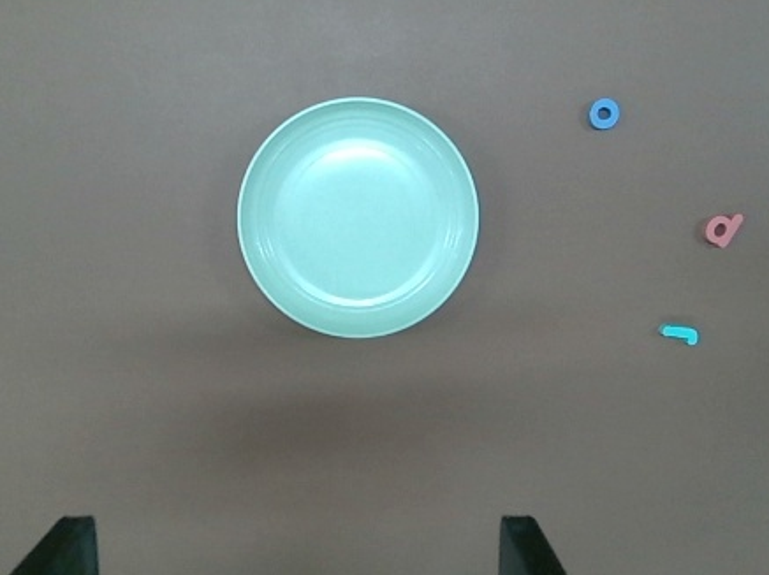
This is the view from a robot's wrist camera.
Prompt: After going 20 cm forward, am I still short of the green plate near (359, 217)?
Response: yes

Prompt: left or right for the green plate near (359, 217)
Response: right

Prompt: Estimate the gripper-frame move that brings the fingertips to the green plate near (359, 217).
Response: 2.4 cm to the right, 7.3 cm up, 42.4 cm forward

